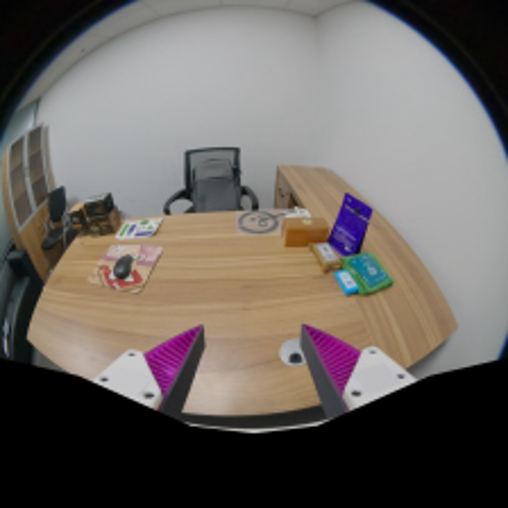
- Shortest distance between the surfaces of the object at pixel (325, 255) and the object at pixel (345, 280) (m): 0.021
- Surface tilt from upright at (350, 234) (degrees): 12
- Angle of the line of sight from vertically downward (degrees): 49
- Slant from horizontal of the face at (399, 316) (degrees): 0
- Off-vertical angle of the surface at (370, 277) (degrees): 82
